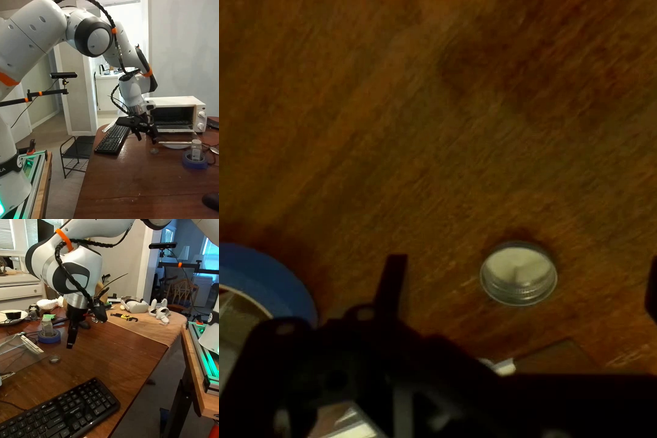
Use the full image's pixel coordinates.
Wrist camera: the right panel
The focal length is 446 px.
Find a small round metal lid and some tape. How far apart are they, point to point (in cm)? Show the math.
Small round metal lid: at (518, 273), depth ~ 26.9 cm
Tape: at (251, 271), depth ~ 27.4 cm
Offset across the image ~ 16.3 cm
Depth offset = 27.4 - 26.9 = 0.5 cm
Distance = sqrt(offset across the image**2 + depth offset**2) = sqrt(16.3**2 + 0.5**2) = 16.3 cm
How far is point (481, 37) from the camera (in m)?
0.200
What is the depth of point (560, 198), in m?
0.238
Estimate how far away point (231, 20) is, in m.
0.213
